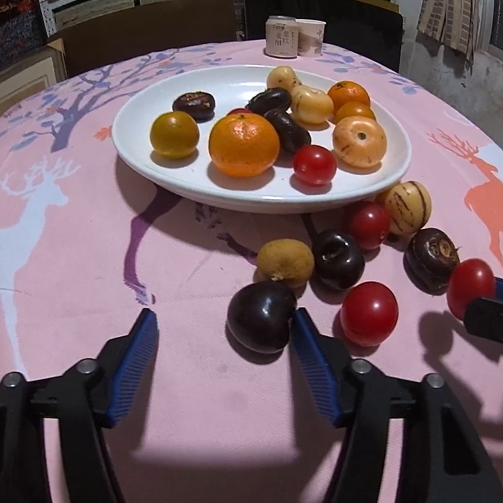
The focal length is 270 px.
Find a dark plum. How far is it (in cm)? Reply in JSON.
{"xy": [260, 313], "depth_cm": 10.8}
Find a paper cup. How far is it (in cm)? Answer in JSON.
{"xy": [310, 30], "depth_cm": 39.0}
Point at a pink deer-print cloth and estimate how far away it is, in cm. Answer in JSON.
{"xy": [74, 242], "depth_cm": 16.8}
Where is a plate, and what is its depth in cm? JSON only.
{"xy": [230, 78], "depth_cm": 28.0}
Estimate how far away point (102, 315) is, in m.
0.14
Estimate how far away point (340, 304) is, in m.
0.13
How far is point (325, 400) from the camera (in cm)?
7.0
